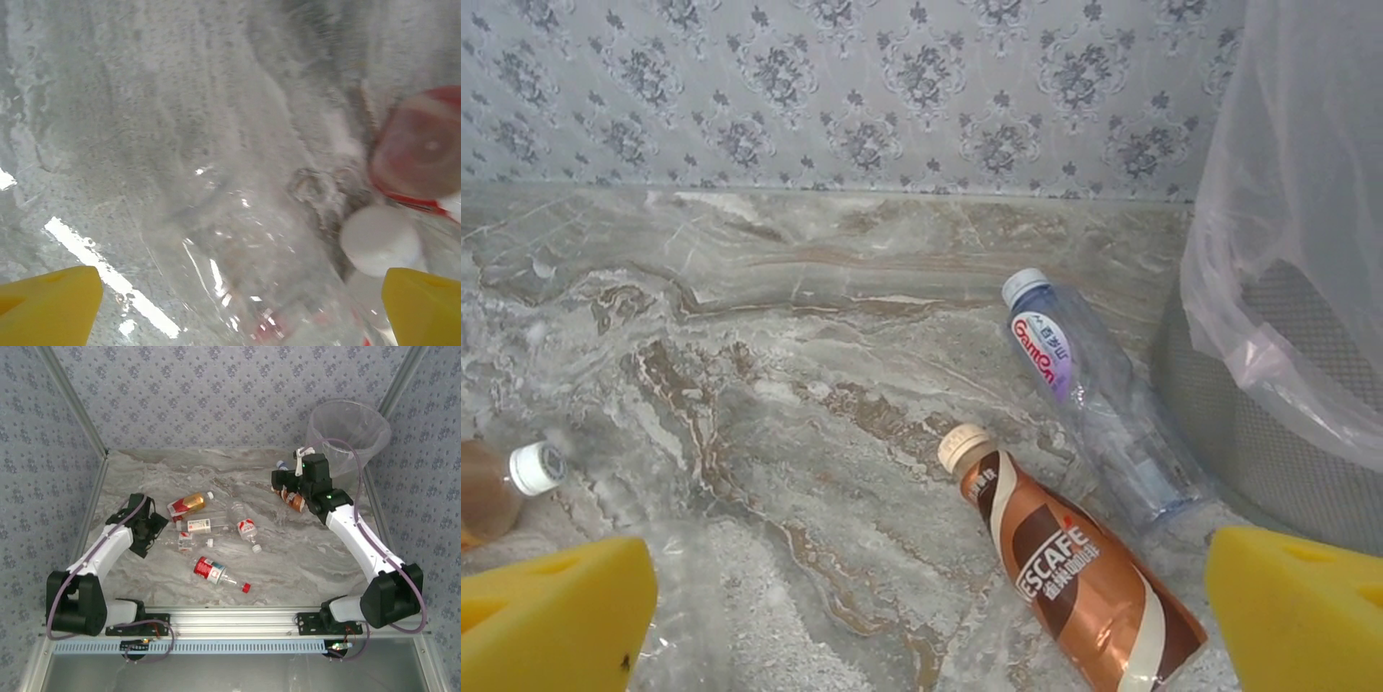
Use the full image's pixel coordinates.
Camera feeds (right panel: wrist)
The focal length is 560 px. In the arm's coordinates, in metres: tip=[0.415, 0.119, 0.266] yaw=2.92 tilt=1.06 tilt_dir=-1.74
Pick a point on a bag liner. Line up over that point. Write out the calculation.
Bag liner: at (1325, 187)
Going straight down, the gripper lands at: (975, 683)
Error right in the image: about 0.115 m
Error up in the image: about 0.104 m
Image right, in the arm's axes = (cos(yaw), sin(yaw)) = (cos(2.92), sin(2.92)) = (-0.976, 0.220)
Image up, in the arm's axes = (-sin(yaw), cos(yaw)) = (-0.220, -0.976)
Move = error right * image right + error up * image up = 0.115 * (-0.976, 0.220) + 0.104 * (-0.220, -0.976) = (-0.135, -0.076) m
New position = tip + move = (0.415, 0.119) + (-0.135, -0.076) = (0.280, 0.043) m
Length of the move = sqrt((-0.135)^2 + (-0.076)^2) = 0.155 m
Lined up before the move (within 0.02 m)? 0.155 >= 0.02, so no
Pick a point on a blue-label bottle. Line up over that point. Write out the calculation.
Blue-label bottle: at (1095, 389)
Going straight down, the gripper lands at: (975, 683)
Error right in the image: about 0.080 m
Error up in the image: about 0.141 m
Image right, in the arm's axes = (cos(yaw), sin(yaw)) = (cos(2.92), sin(2.92)) = (-0.976, 0.220)
Image up, in the arm's axes = (-sin(yaw), cos(yaw)) = (-0.220, -0.976)
Move = error right * image right + error up * image up = 0.080 * (-0.976, 0.220) + 0.141 * (-0.220, -0.976) = (-0.109, -0.120) m
New position = tip + move = (0.415, 0.119) + (-0.109, -0.120) = (0.306, -0.001) m
Length of the move = sqrt((-0.109)^2 + (-0.120)^2) = 0.162 m
Lined up before the move (within 0.02 m)? 0.162 >= 0.02, so no
